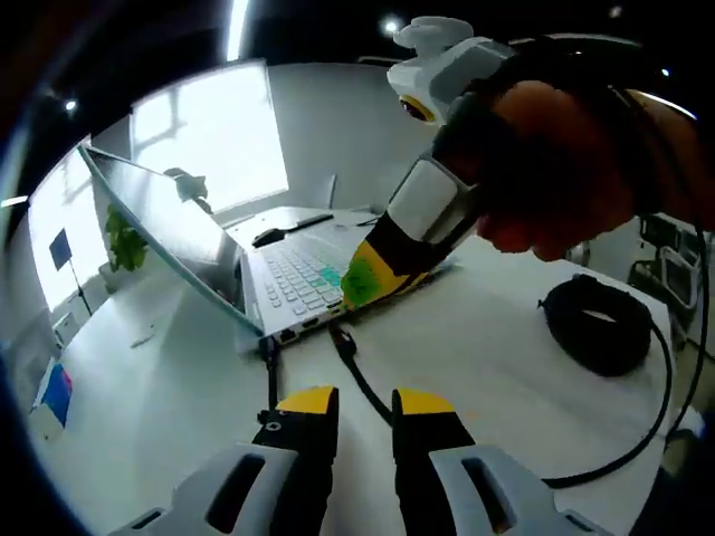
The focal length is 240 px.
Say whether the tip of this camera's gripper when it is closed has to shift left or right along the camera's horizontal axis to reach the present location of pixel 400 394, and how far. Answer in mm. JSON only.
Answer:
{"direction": "right", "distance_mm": 19}

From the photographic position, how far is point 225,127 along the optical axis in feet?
5.986

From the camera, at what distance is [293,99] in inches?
79.59

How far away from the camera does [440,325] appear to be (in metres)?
0.192

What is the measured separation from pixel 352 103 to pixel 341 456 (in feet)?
10.408

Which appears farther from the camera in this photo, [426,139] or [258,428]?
[426,139]

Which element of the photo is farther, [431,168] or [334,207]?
[334,207]

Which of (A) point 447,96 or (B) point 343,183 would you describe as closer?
(A) point 447,96

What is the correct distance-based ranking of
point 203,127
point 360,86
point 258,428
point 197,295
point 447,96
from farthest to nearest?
point 360,86, point 203,127, point 197,295, point 258,428, point 447,96

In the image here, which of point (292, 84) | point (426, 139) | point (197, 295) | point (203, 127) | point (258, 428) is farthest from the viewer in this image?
point (426, 139)

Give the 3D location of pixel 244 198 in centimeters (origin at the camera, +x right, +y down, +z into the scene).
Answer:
(-130.4, -91.3, 223.1)

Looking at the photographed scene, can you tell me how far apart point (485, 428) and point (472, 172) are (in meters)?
0.129

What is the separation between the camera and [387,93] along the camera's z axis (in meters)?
2.388

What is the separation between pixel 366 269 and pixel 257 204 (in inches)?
103.73

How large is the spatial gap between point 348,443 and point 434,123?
19.8cm

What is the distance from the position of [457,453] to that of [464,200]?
9.1cm

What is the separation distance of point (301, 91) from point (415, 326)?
117.59 inches

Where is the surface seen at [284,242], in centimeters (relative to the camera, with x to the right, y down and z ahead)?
(-16.6, -8.2, 47.2)

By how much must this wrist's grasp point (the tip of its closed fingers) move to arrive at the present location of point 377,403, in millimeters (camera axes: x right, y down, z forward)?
(11, 24, 8)

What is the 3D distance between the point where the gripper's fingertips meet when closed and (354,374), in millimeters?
36

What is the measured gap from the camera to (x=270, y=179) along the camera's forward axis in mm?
2290

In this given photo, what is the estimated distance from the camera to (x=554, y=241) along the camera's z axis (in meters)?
0.084

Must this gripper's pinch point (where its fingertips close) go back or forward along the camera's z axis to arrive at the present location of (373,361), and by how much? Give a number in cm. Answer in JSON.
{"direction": "forward", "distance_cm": 4.6}

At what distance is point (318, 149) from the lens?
2.382m

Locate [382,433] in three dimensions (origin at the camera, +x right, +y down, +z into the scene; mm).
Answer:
(11, 86, 114)

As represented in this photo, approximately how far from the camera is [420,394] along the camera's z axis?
0.318 feet

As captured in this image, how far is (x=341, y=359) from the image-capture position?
0.581 feet
